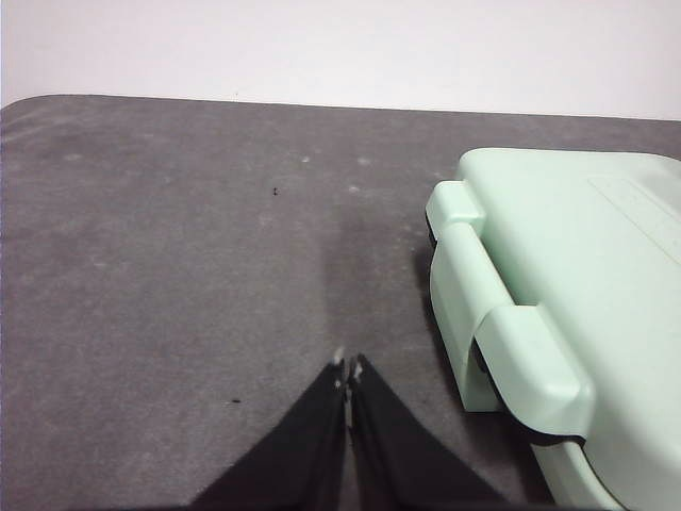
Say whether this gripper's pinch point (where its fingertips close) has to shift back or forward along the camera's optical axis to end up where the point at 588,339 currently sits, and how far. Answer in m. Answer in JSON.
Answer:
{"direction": "forward", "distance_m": 0.058}

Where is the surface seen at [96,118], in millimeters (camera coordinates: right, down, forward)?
(-305, -166, 588)

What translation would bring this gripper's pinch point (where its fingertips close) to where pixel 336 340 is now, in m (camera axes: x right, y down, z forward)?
(-0.008, 0.021, 0.169)

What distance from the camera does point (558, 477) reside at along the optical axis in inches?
7.38

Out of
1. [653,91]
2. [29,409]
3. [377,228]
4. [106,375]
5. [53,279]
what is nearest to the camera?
[29,409]

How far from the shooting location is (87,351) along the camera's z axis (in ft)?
0.891

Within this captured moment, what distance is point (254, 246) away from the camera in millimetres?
372

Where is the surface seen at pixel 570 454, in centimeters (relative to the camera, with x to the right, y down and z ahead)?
(8.1, 7.2, 17.6)

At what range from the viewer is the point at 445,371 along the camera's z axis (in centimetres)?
27.6

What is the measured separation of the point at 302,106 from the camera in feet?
2.237

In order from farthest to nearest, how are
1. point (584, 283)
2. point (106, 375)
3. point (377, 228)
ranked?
point (377, 228), point (106, 375), point (584, 283)

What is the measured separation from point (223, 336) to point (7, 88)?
586 millimetres

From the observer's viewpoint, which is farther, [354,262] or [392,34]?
[392,34]

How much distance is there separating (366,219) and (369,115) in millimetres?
297

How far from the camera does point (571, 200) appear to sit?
0.274m

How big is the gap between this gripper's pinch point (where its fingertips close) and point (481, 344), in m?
0.104

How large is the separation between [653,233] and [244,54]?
55.5cm

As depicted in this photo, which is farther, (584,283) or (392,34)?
(392,34)

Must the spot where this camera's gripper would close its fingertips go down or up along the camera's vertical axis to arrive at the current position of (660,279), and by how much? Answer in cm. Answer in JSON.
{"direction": "up", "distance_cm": 1.9}

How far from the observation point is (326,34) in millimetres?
635

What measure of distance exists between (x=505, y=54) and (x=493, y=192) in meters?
0.469

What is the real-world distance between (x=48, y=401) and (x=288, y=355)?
0.122m

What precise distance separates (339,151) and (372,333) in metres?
0.300

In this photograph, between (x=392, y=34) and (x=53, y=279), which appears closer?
(x=53, y=279)

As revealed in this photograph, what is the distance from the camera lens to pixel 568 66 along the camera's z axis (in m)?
0.679

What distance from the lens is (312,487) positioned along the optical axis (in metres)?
0.076

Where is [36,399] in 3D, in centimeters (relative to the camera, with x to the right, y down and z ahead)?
(-15.7, 7.2, 24.4)
